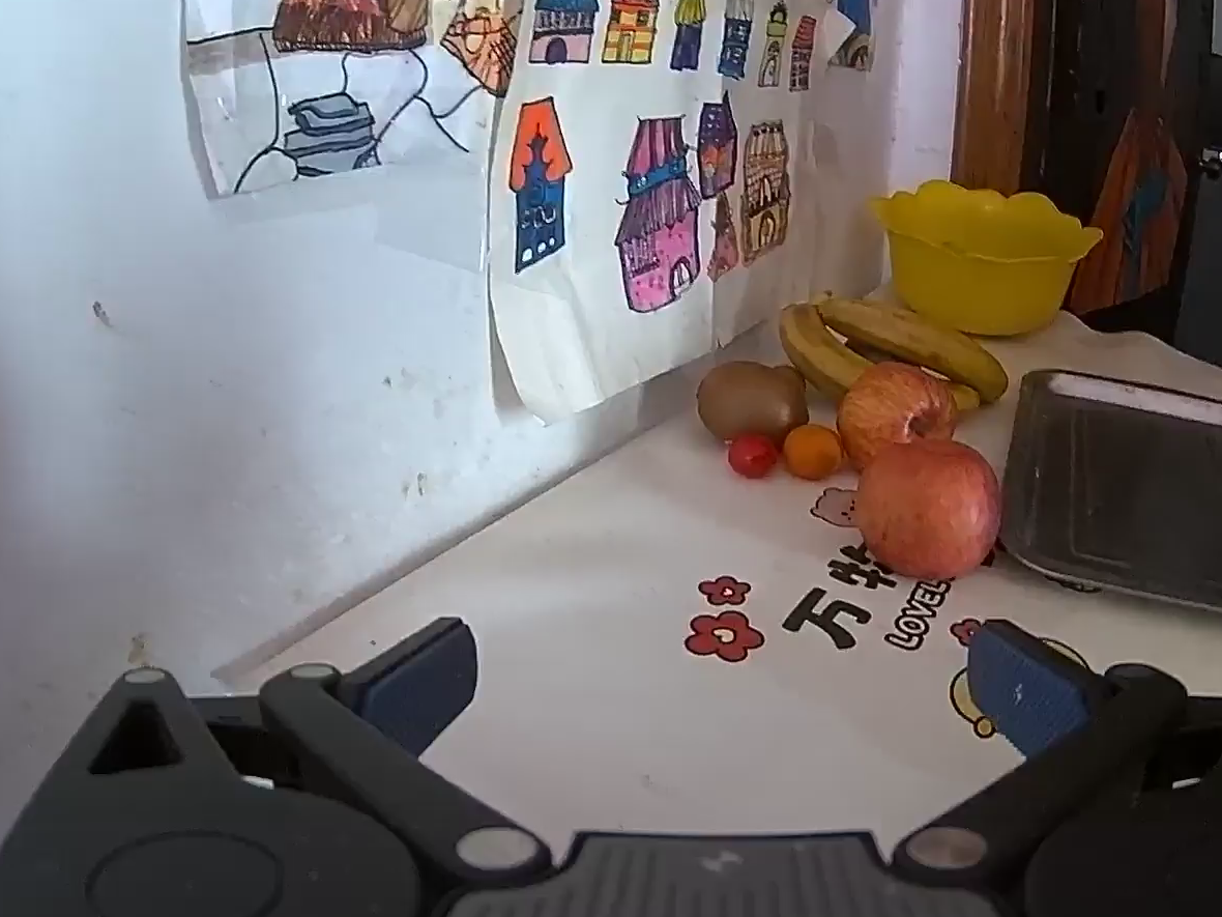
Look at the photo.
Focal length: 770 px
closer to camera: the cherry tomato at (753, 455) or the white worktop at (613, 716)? The white worktop
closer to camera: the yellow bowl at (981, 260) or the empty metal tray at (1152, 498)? The empty metal tray
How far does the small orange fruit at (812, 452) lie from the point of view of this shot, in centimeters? 42.2 centimeters
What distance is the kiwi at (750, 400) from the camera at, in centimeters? 43.6 centimeters
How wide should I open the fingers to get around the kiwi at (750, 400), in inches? 1.7 inches
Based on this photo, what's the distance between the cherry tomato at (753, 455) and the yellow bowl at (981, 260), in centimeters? 30.8 centimeters
